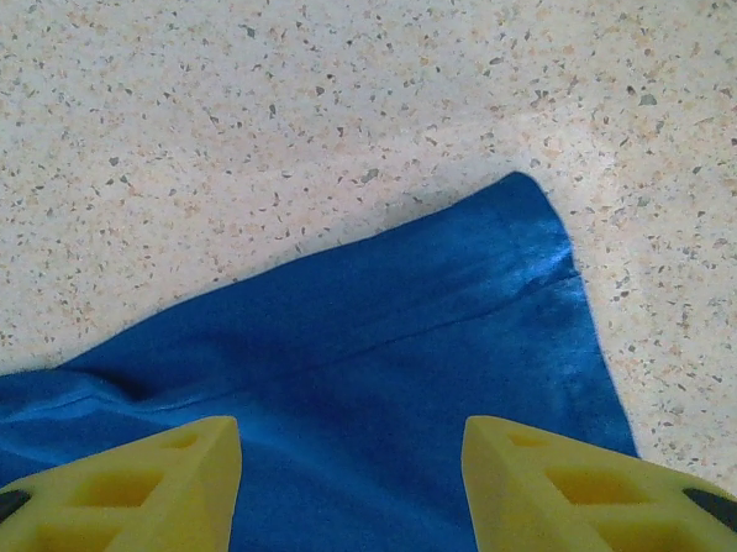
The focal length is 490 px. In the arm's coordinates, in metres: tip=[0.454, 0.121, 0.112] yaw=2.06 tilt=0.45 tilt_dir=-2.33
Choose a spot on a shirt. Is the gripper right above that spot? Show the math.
Shirt: at (441, 342)
Going straight down, the gripper lands at: (387, 340)
Offset right in the picture ≈ 0.020 m
Offset up in the picture ≈ -0.001 m
Picture right, in the arm's axes = (cos(yaw), sin(yaw)) = (cos(2.06), sin(2.06)) = (-0.470, 0.883)
Picture up, in the arm's axes = (-sin(yaw), cos(yaw)) = (-0.883, -0.470)
Move = offset right × picture right + offset up × picture up = 0.020 × (-0.470, 0.883) + (-0.001) × (-0.883, -0.470) = (-0.009, 0.018) m
Target = tip + move = (0.454, 0.121) + (-0.009, 0.018) = (0.445, 0.139) m
Distance to move = √((-0.009)² + 0.018²) = 0.02012 m
Lined up (within 0.02 m)? 0.02012 ≥ 0.02, so no
